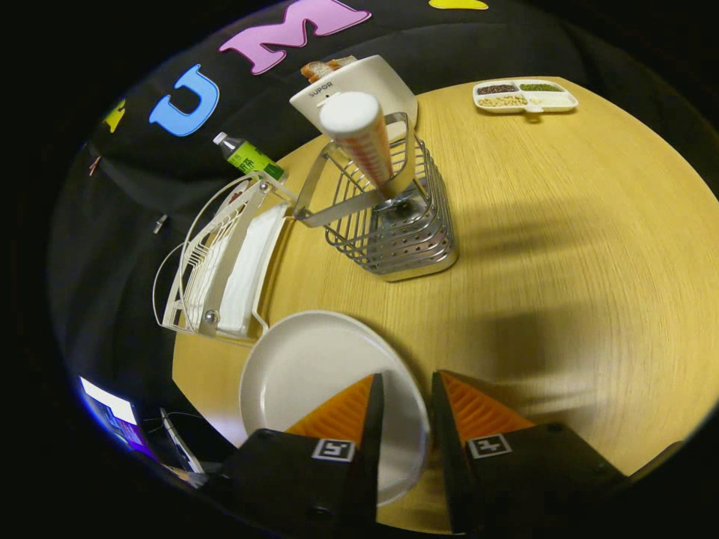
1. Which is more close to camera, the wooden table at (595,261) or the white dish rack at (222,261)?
The wooden table
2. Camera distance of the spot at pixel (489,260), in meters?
0.159 meters
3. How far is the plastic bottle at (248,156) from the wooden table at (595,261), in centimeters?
57.4 centimeters
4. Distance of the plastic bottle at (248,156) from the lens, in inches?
16.8 inches
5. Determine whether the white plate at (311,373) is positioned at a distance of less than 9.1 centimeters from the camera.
No
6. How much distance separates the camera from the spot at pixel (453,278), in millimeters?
170 millimeters
